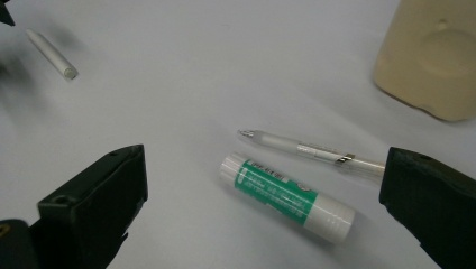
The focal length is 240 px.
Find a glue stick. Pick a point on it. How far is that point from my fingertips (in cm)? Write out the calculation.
Where the fingertips would meet: at (256, 153), depth: about 11.2 cm
Glue stick: at (322, 215), depth: about 15.6 cm
Forward = object depth - fingertip depth = 15.6 - 11.2 = 4.4 cm
Right of the fingertips: about 4.6 cm
Down from the fingertips: about 4.3 cm
Total distance = sqrt(forward^2 + right^2 + down^2) = sqrt(4.4^2 + 4.6^2 + 4.3^2) = 7.7 cm
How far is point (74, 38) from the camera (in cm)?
33.9
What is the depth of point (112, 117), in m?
0.258
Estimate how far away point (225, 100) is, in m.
0.236
